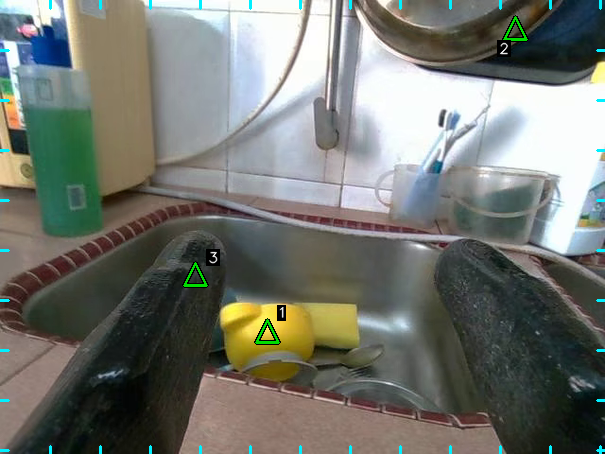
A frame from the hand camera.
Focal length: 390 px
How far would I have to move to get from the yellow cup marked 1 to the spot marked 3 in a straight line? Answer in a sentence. The real-world distance between the yellow cup marked 1 and the spot marked 3 is approximately 34.6 cm.
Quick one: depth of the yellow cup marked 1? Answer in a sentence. The image puts the yellow cup marked 1 at a depth of 40.7 cm.
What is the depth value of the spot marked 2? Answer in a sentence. Seen from the camera, the spot marked 2 lies at a depth of 43.8 cm.
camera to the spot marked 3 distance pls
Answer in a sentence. Along the camera's viewing axis, the spot marked 3 is 7.7 cm out.
